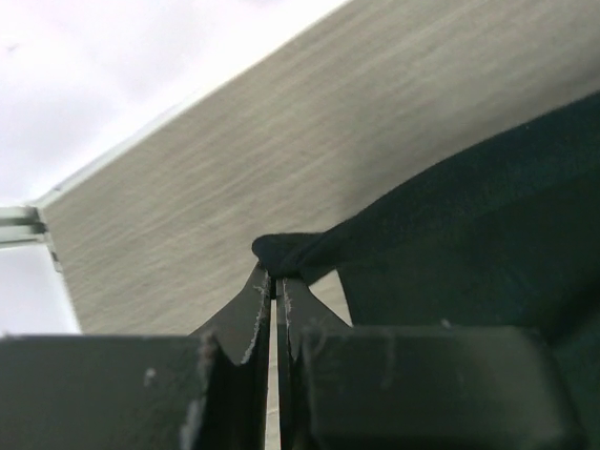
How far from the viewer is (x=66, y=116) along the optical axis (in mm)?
263

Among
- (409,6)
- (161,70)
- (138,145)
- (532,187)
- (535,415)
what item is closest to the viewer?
(535,415)

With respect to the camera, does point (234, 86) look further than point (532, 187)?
Yes

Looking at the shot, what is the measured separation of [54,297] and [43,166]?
0.140 m

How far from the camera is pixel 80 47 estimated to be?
21.1cm

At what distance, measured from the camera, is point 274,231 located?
269 millimetres

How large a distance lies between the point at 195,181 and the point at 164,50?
8.8 cm

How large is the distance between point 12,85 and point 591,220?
0.304 m

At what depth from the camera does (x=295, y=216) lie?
0.864 ft

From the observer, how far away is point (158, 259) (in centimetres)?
30.7

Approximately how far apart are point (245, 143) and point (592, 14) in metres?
0.198

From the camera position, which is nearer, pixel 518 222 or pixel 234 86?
pixel 518 222

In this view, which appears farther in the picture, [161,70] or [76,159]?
[76,159]

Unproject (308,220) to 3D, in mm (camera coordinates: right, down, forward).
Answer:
(5, -3, 260)

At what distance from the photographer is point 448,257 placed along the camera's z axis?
21.3 centimetres

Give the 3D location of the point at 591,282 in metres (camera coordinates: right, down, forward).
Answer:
(0.139, 0.027, 0.201)

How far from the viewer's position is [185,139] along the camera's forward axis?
0.957 ft

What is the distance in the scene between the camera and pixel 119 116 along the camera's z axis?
0.289m

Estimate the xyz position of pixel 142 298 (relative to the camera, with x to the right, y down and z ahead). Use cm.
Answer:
(-12.2, 5.6, 31.5)

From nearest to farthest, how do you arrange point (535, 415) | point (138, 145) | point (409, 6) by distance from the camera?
point (535, 415), point (409, 6), point (138, 145)

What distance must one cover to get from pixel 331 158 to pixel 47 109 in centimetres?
18.0

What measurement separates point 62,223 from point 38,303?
0.304ft

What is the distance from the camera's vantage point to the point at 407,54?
232 mm
